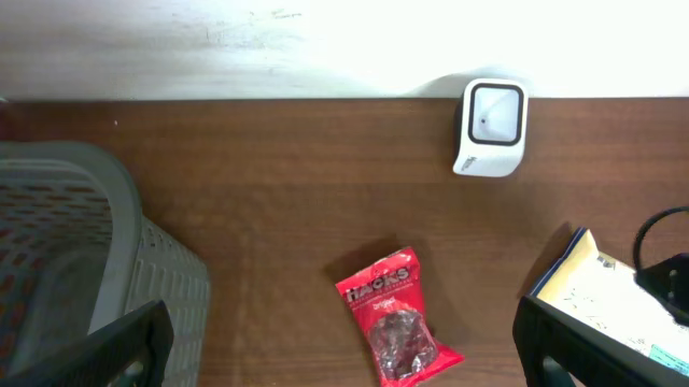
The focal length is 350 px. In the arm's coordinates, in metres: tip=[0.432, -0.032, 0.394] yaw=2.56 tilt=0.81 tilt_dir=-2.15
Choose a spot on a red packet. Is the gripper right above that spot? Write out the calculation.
Red packet: at (381, 295)
Where the gripper would land: (345, 320)
Gap right in the image: about 0.048 m
Gap up in the image: about 0.033 m
Image right, in the arm's axes = (cos(yaw), sin(yaw)) = (cos(2.56), sin(2.56)) = (-0.836, 0.549)
Image up, in the arm's axes = (-sin(yaw), cos(yaw)) = (-0.549, -0.836)
Move = gap right * image right + gap up * image up = 0.048 * (-0.836, 0.549) + 0.033 * (-0.549, -0.836) = (-0.058, -0.001) m
Goal = tip + move = (0.432, -0.032) + (-0.058, -0.001) = (0.374, -0.033) m
Length of the move = sqrt((-0.058)^2 + (-0.001)^2) = 0.058 m
Lined up (within 0.02 m)? 0.058 >= 0.02, so no
